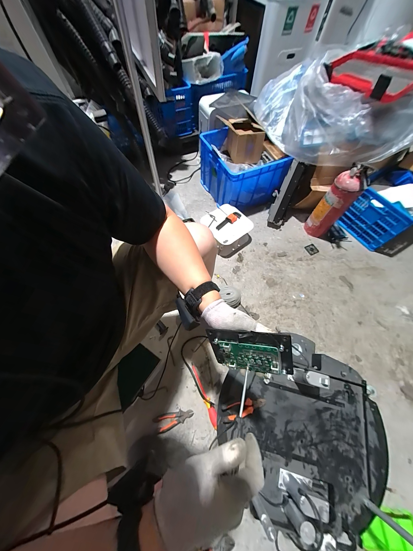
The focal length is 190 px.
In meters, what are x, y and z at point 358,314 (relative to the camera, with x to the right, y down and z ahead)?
(0.777, 0.197, 0.952)

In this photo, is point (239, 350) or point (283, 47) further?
point (283, 47)

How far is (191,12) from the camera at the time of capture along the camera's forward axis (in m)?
1.18

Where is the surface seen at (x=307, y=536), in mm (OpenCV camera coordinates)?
(242, 623, 446)

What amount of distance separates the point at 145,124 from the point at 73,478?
3.547 ft

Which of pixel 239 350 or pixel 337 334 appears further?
pixel 337 334

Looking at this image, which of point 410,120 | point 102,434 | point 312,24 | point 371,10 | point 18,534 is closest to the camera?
point 18,534

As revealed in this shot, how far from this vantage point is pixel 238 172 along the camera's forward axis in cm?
97.0

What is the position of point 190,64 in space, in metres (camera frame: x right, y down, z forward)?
(-0.093, -1.260, 1.113)

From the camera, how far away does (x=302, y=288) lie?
101.1cm

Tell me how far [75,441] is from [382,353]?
118.2cm

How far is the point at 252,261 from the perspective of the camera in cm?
108.1

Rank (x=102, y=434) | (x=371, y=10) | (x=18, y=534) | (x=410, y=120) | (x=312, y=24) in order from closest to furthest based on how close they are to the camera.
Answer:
(x=18, y=534), (x=102, y=434), (x=410, y=120), (x=371, y=10), (x=312, y=24)

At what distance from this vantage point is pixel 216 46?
1.17m

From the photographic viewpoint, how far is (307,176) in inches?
40.05

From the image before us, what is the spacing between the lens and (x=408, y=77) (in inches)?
28.85

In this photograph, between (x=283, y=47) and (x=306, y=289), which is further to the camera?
(x=283, y=47)

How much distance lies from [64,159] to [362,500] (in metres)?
1.05

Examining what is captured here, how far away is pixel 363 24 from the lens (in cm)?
115.5

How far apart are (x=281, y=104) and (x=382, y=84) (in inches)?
17.96

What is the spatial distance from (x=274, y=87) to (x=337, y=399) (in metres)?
1.55

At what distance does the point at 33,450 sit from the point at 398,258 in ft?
5.47

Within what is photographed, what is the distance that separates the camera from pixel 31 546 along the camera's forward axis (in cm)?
23.8
